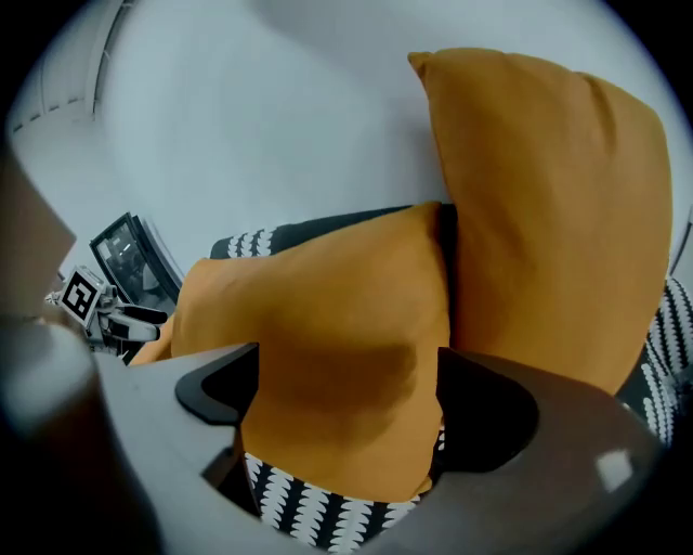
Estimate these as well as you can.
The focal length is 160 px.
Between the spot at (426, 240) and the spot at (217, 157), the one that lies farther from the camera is the spot at (217, 157).
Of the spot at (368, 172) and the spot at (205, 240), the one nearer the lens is the spot at (368, 172).
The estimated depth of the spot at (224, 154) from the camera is 290 millimetres.
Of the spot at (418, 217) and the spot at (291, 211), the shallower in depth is the spot at (418, 217).
